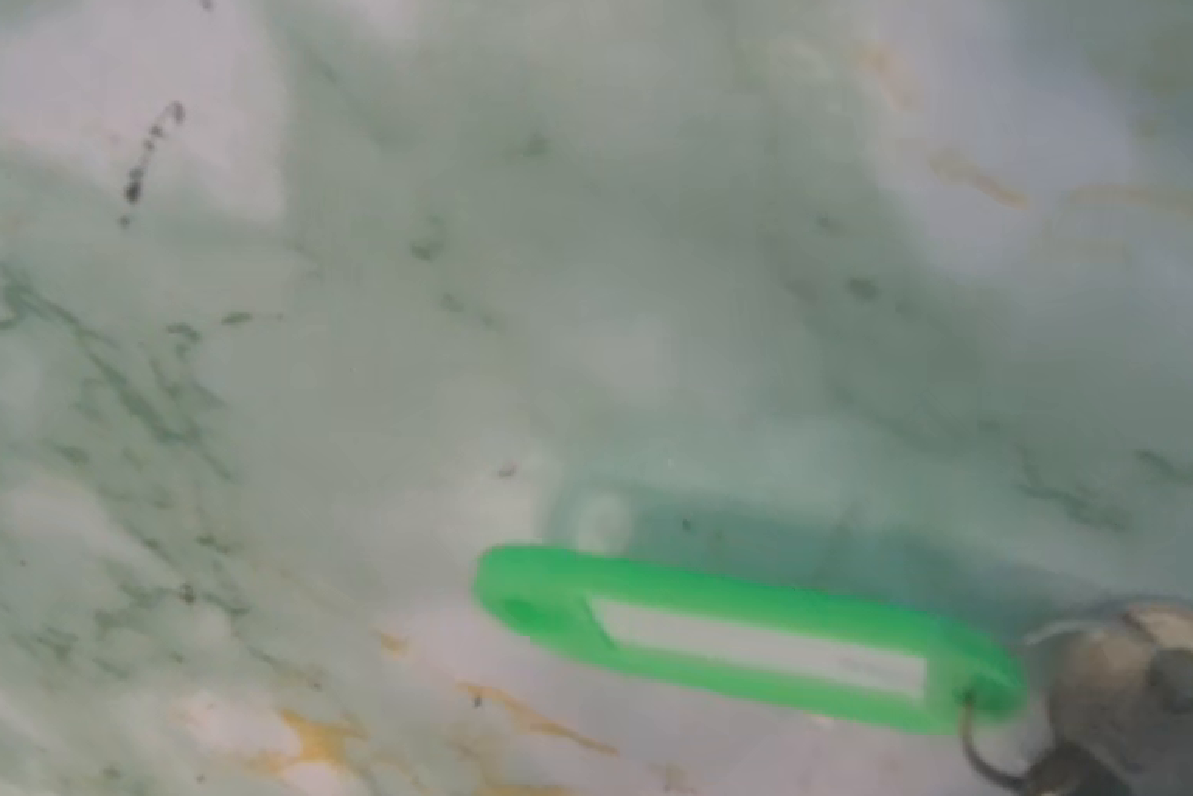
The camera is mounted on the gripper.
how long is the green key tag at 802,650 actually, not in the image
[1] 5.1cm
[2] 3.3cm
1

What does the green key tag at 802,650 measure across?
1.0cm.

What's the range from the camera to the green key tag at 802,650?
[1] 6.2cm
[2] 9.1cm
2

